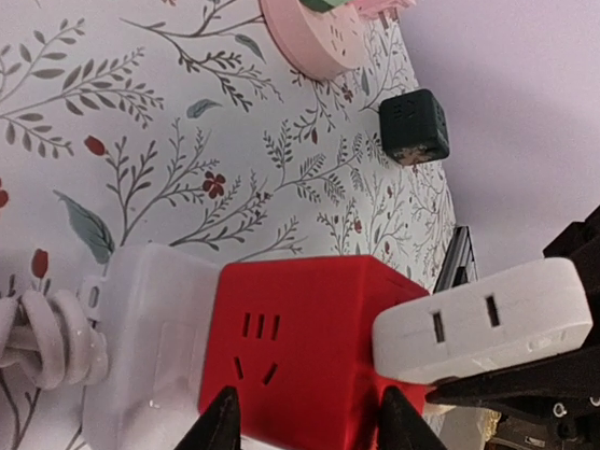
Poking the white plastic power strip seen at (x=147, y=360) so it moves away from the image's vertical centre line: left or right side? Answer: right
Which way should the gripper drift, right or left, to bump into the white plastic power strip seen at (x=147, y=360)? Answer: left
